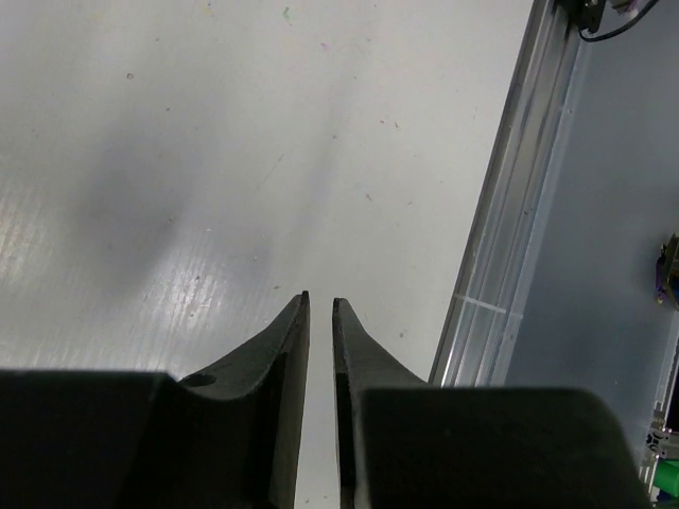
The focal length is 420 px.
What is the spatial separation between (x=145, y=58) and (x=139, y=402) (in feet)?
0.750

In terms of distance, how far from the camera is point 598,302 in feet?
1.657

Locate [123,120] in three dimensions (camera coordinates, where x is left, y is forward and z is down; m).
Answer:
(0.109, 0.210, -0.070)

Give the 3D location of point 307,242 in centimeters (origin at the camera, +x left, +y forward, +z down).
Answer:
(2.0, 27.7, -1.0)

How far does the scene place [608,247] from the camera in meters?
0.504

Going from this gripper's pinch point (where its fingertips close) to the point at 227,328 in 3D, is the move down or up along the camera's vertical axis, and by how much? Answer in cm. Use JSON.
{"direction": "down", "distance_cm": 2.5}

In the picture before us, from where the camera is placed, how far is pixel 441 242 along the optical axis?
1.141 ft

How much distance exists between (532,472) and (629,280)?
2.096 feet

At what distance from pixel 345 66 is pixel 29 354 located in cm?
24.8

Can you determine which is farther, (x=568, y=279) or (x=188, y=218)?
(x=568, y=279)

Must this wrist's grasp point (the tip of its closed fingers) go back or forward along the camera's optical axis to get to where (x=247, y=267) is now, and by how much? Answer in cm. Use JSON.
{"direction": "forward", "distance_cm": 10.6}

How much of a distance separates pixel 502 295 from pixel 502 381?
8.7 centimetres

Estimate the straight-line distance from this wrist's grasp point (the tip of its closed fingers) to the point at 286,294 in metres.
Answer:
0.126

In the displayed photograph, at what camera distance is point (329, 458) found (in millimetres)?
305

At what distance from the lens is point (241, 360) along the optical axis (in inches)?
3.41

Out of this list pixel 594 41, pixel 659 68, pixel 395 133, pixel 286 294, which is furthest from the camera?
pixel 659 68

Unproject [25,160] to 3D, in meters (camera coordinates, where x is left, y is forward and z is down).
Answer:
(0.144, 0.190, -0.045)

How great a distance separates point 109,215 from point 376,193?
0.571 ft

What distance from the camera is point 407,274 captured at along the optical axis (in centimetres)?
33.0

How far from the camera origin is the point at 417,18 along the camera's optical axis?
31.0 centimetres

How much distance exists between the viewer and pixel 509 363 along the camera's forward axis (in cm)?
41.1

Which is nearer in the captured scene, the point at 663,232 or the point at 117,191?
the point at 117,191

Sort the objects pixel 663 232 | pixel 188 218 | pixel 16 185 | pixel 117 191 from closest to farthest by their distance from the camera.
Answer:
pixel 16 185 → pixel 117 191 → pixel 188 218 → pixel 663 232

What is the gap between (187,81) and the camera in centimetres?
22.5

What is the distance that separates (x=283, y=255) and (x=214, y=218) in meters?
0.050

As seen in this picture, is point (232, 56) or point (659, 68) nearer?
point (232, 56)

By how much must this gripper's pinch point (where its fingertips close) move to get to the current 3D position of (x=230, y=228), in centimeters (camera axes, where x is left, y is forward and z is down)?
(5.8, 9.7, -3.5)
